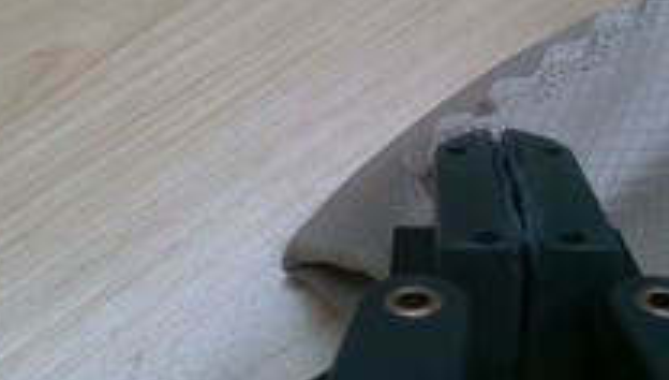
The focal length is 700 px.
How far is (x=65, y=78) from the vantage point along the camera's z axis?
20.3 centimetres

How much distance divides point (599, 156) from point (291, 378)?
8.6 cm

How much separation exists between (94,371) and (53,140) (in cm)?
6.5

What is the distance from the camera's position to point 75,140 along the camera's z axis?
0.192 meters

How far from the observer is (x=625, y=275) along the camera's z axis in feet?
0.245

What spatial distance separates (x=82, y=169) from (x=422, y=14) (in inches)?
4.30

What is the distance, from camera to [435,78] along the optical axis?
20.4 centimetres

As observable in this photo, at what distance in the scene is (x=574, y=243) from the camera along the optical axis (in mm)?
77

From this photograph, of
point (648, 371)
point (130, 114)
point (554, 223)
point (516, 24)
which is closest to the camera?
point (648, 371)

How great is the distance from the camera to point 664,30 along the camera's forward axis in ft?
0.367

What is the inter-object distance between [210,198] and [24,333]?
5.0 cm

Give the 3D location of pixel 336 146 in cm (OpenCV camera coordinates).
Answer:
(0.1, -1.2, 19.2)

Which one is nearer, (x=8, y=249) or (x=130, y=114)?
(x=8, y=249)

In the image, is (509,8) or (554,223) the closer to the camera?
(554,223)

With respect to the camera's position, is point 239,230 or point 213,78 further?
point 213,78

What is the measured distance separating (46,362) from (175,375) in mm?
27

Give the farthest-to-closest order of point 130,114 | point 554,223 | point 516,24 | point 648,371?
point 516,24
point 130,114
point 554,223
point 648,371

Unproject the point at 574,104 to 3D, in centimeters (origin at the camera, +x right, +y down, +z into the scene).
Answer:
(3.9, -1.4, 11.0)

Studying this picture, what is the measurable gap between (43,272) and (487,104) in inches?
4.46

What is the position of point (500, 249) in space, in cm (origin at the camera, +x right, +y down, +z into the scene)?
(1.8, 0.7, 7.6)

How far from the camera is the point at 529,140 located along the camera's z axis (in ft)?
0.327

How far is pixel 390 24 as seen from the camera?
0.216 meters

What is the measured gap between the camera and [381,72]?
0.205 meters
